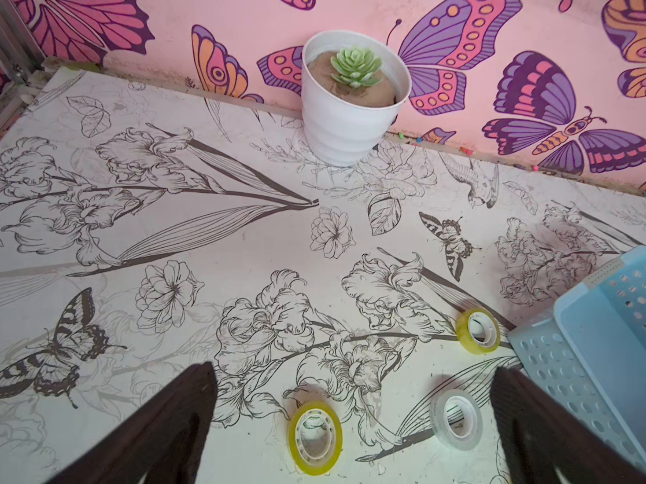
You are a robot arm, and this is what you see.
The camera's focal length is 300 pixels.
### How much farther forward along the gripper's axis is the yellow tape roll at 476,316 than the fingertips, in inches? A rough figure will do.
8 inches

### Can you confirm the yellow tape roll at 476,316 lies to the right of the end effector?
yes

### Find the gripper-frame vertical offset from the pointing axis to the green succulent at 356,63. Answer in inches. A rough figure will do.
up 3 inches

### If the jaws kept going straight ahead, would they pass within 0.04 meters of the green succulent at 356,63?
no

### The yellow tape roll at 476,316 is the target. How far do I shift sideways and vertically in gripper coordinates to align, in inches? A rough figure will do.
right 6 inches; down 7 inches

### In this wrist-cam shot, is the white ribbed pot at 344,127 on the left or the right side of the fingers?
left

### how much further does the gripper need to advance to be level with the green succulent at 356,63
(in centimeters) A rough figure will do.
31 centimeters

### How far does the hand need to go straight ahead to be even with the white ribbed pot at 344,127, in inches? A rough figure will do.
11 inches

